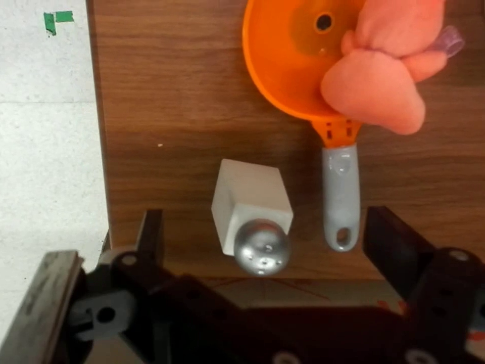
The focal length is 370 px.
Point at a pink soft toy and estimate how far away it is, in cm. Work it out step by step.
Pixel: (397, 49)
Edges: (346, 33), (430, 76)
Apparent span = √((430 - 346)² + (76 - 33)²) = 94 px
True span ≈ 4.4 cm
Distance from the camera = focal length × true span / apparent span = 370 × 4.4 / 94 = 17.3 cm
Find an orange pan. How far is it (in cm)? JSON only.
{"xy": [294, 31], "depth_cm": 19.5}
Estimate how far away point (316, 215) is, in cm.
24.2
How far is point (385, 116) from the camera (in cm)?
16.9
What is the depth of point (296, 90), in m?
0.20
